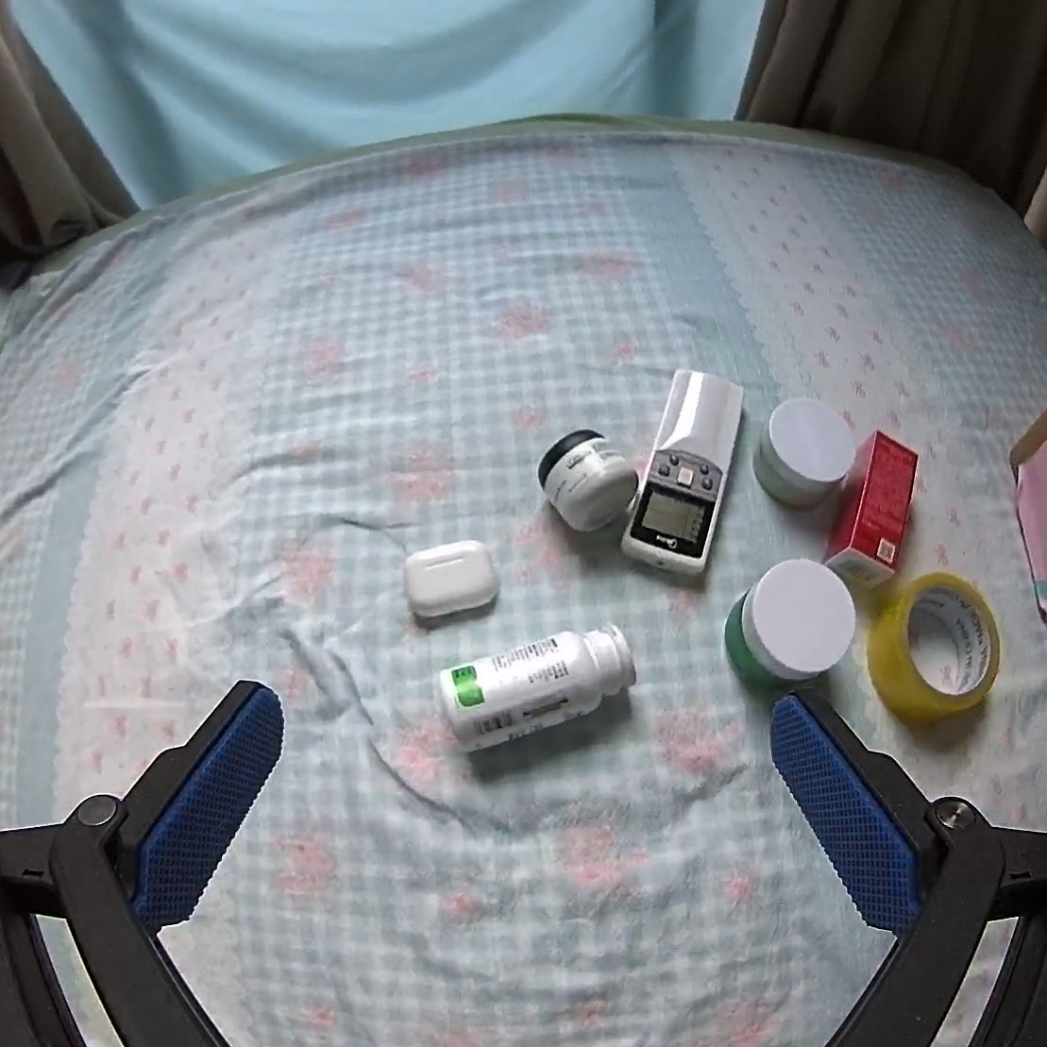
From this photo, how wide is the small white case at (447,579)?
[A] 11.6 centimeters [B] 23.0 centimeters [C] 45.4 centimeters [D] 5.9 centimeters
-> D
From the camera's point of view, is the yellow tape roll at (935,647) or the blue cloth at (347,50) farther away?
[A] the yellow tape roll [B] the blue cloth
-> B
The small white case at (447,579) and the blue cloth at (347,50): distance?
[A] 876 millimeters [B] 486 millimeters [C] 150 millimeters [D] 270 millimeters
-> A
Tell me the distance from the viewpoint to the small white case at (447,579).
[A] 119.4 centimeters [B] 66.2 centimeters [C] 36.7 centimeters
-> C
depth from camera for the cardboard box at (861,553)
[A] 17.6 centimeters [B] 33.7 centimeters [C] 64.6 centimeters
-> B
